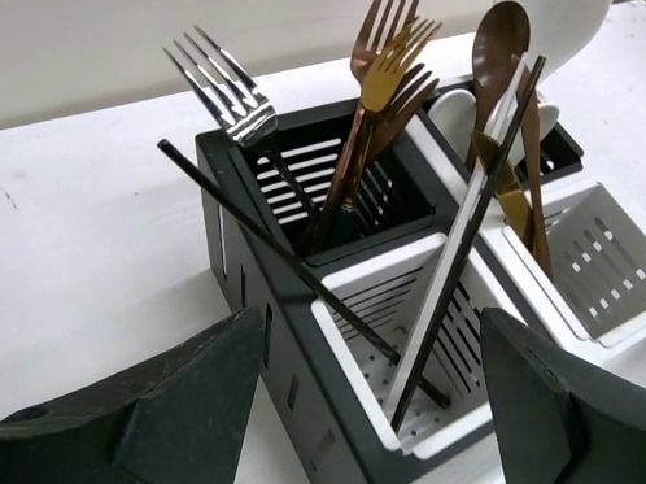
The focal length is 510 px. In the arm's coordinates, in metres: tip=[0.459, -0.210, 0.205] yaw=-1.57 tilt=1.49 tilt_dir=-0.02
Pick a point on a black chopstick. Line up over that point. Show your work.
Black chopstick: pixel (459, 258)
Where the gripper would land: (338, 392)
Gap right in the picture ≈ 0.054 m
Gap up in the picture ≈ 0.068 m
Picture right, in the arm's axes = (cos(yaw), sin(yaw)) = (cos(-1.57), sin(-1.57)) = (0.001, -1.000)
Picture up, in the arm's axes = (-sin(yaw), cos(yaw)) = (1.000, 0.001)
Move = gap right × picture right + gap up × picture up = 0.054 × (0.001, -1.000) + 0.068 × (1.000, 0.001) = (0.068, -0.054) m
Goal = tip + move = (0.459, -0.210) + (0.068, -0.054) = (0.527, -0.264) m
Distance to move = √(0.068² + (-0.054)²) = 0.087 m
Lined up to begin with (within 0.02 m)? 0.087 ≥ 0.02, so no
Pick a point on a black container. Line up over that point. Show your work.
Black container: pixel (353, 472)
Where the gripper would land: (338, 392)
Gap right in the picture ≈ 0.009 m
Gap up in the picture ≈ -0.027 m
Picture right, in the arm's axes = (cos(yaw), sin(yaw)) = (cos(-1.57), sin(-1.57)) = (0.001, -1.000)
Picture up, in the arm's axes = (-sin(yaw), cos(yaw)) = (1.000, 0.001)
Move = gap right × picture right + gap up × picture up = 0.009 × (0.001, -1.000) + (-0.027) × (1.000, 0.001) = (-0.027, -0.009) m
Goal = tip + move = (0.459, -0.210) + (-0.027, -0.009) = (0.432, -0.219) m
Distance to move = √((-0.027)² + (-0.009)²) = 0.028 m
Lined up to begin with (within 0.02 m)? 0.028 ≥ 0.02, so no
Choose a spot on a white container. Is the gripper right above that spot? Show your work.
White container: pixel (624, 282)
Where the gripper would land: (338, 392)
Gap right in the picture ≈ 0.176 m
Gap up in the picture ≈ 0.094 m
Picture right, in the arm's axes = (cos(yaw), sin(yaw)) = (cos(-1.57), sin(-1.57)) = (0.001, -1.000)
Picture up, in the arm's axes = (-sin(yaw), cos(yaw)) = (1.000, 0.001)
Move = gap right × picture right + gap up × picture up = 0.176 × (0.001, -1.000) + 0.094 × (1.000, 0.001) = (0.094, -0.176) m
Goal = tip + move = (0.459, -0.210) + (0.094, -0.176) = (0.553, -0.386) m
Distance to move = √(0.094² + (-0.176)²) = 0.200 m
Lined up (within 0.02 m)? 0.200 ≥ 0.02, so no
